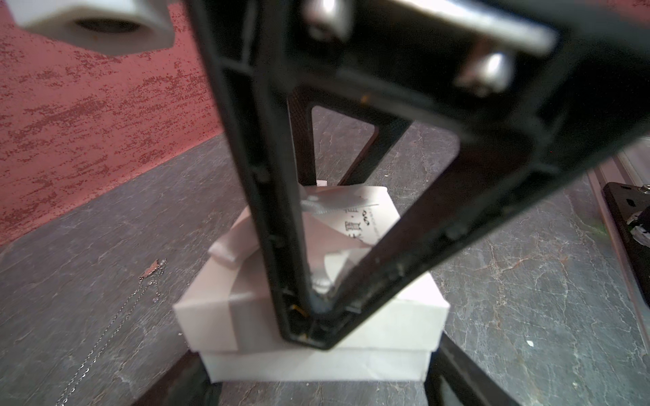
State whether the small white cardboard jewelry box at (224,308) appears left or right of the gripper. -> Left.
